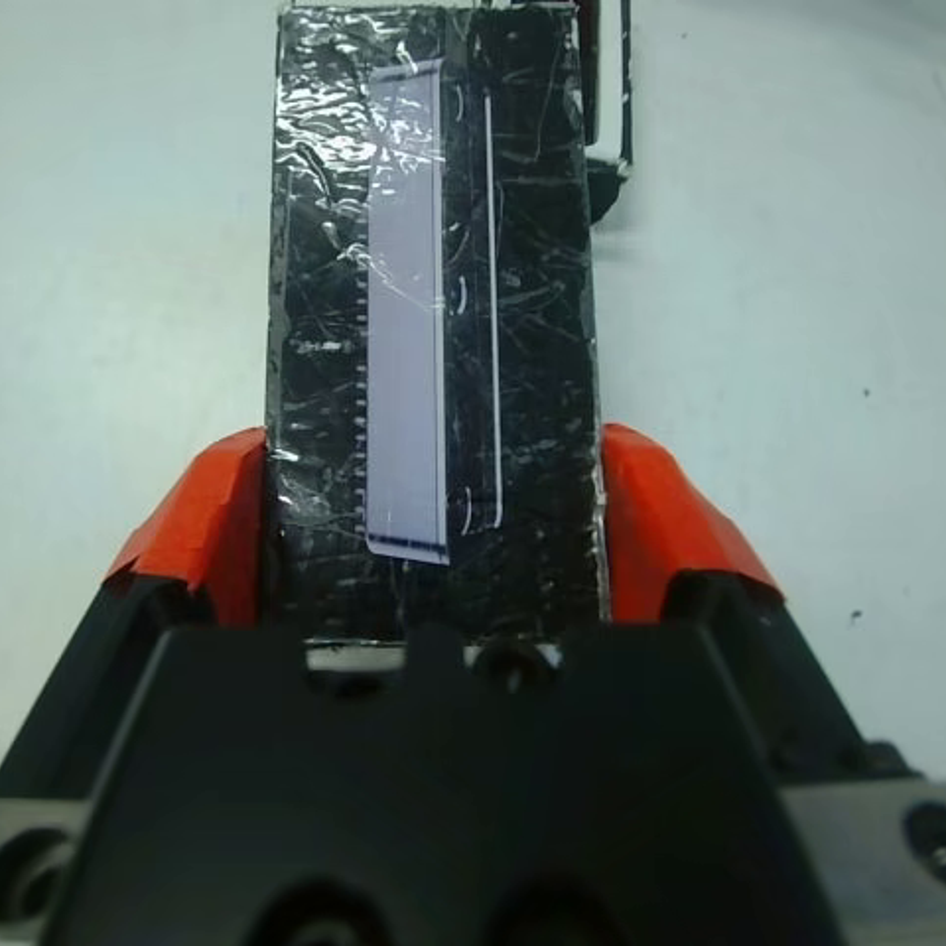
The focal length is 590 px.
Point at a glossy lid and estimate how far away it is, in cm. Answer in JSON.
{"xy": [430, 294], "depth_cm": 11.8}
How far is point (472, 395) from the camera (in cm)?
11.4
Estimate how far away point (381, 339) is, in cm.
11.7
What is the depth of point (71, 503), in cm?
16.3
